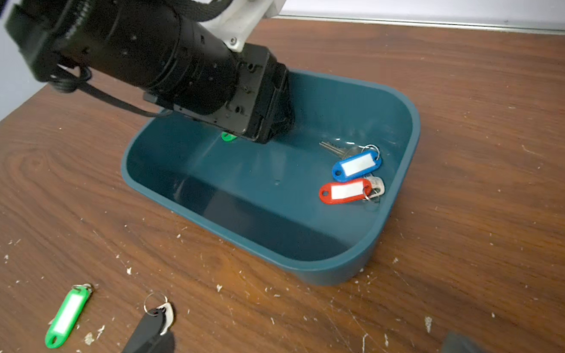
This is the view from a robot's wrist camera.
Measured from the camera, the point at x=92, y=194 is 37.5 cm away.
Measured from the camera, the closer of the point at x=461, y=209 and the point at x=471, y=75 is the point at x=461, y=209.
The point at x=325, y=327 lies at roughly 21.2 cm from the camera.
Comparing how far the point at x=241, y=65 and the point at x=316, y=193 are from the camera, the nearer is the point at x=241, y=65.
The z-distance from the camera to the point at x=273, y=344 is 21.5 cm.
